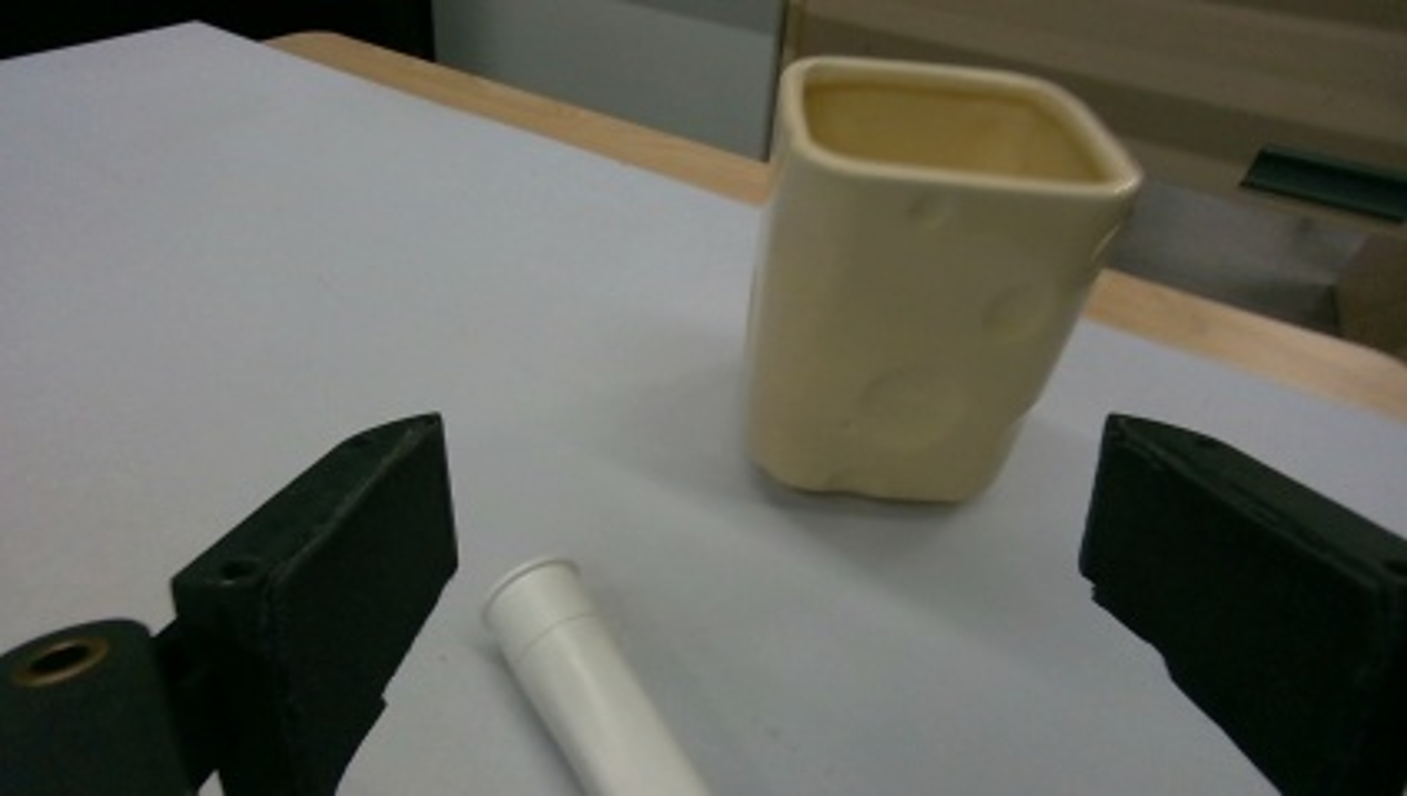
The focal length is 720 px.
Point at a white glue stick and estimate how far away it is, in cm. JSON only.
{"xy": [559, 648], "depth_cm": 16.1}
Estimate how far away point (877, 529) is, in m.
0.221
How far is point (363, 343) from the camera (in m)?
0.273
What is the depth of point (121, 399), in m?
0.243
